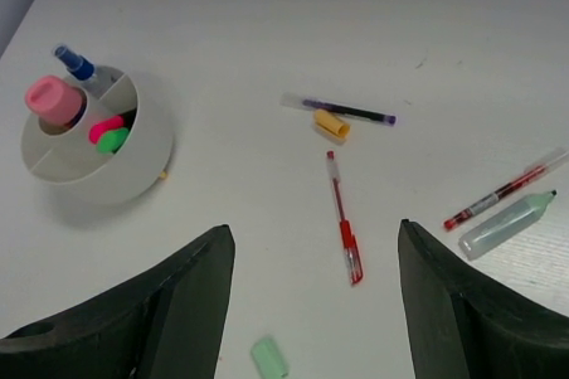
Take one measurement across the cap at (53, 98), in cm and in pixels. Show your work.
Actual size ~ 4.2 cm
Edges: (42, 119), (64, 82)
Size in the image = sqrt((64 - 42)**2 + (119 - 82)**2) = 43 px
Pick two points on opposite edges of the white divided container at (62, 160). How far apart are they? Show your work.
Actual size ~ 14.9 cm
Edges: (40, 179), (164, 109)
Size in the image = sqrt((164 - 40)**2 + (179 - 109)**2) = 142 px
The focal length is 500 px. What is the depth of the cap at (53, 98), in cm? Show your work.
Distance from the camera = focal length * actual size / size in the image = 500 * 4.2 / 43 = 48.8 cm
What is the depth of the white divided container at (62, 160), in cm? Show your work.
Distance from the camera = focal length * actual size / size in the image = 500 * 14.9 / 142 = 52.5 cm
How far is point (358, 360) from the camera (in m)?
0.459
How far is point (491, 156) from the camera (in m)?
0.507
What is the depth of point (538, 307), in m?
0.085
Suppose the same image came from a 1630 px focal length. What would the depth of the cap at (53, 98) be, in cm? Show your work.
Distance from the camera = focal length * actual size / size in the image = 1630 * 4.2 / 43 = 159.2 cm
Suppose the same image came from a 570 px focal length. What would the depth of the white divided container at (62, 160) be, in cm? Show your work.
Distance from the camera = focal length * actual size / size in the image = 570 * 14.9 / 142 = 59.8 cm
